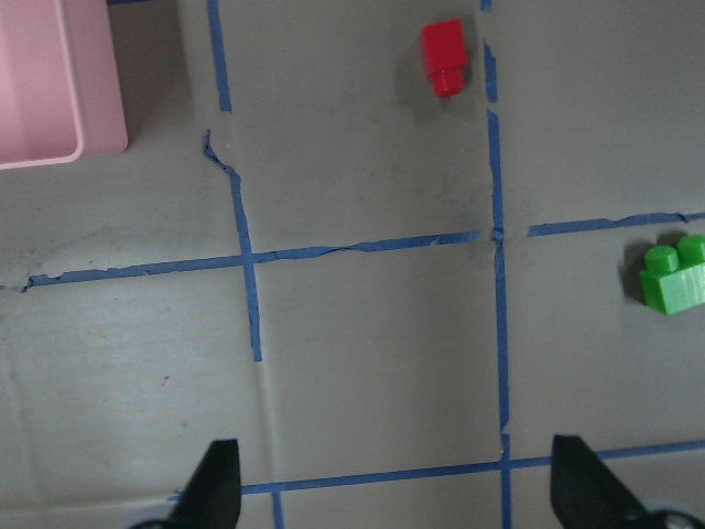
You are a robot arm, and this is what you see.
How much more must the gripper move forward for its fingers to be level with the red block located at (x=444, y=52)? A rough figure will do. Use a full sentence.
The along-axis distance from the fingertips to the red block located at (x=444, y=52) works out to 11 in.
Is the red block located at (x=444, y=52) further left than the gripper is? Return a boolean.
false
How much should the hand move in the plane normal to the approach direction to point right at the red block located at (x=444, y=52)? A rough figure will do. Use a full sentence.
The gripper should go 2 in to the right and 8 in up.
